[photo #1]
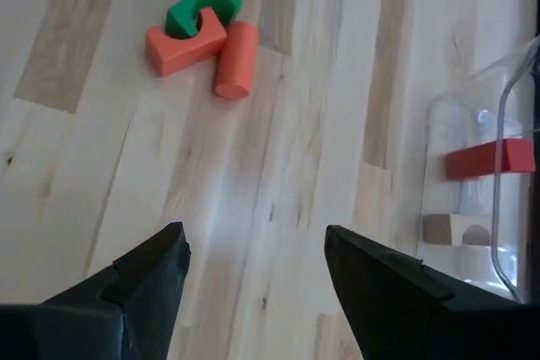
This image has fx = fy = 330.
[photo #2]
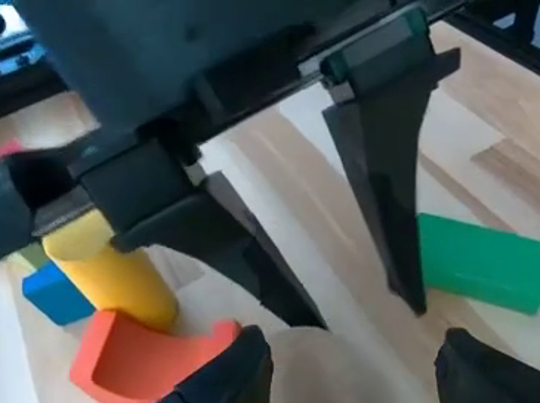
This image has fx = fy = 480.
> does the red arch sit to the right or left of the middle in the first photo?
left
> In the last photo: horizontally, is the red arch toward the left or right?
left
